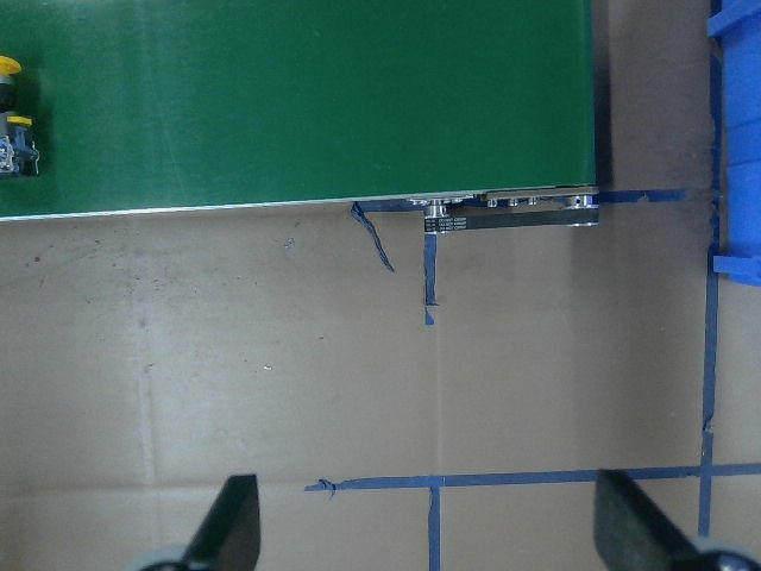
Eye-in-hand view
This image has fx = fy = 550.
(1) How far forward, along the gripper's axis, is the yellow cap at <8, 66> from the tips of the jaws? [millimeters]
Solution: 236mm.
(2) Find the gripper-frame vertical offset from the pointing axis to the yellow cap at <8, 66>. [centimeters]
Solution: Up: 18.3cm.
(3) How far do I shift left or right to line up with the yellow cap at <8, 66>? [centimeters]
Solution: Left: 26.9cm.
